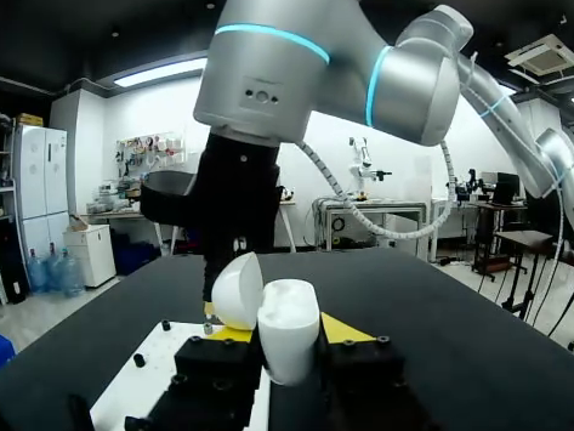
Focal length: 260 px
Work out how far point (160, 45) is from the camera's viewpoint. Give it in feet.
approx. 7.9ft
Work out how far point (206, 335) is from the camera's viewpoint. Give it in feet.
approx. 0.9ft
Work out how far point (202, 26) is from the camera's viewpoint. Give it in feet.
approx. 7.8ft
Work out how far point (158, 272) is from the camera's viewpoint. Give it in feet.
approx. 1.8ft
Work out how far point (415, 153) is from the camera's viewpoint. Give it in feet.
approx. 9.6ft
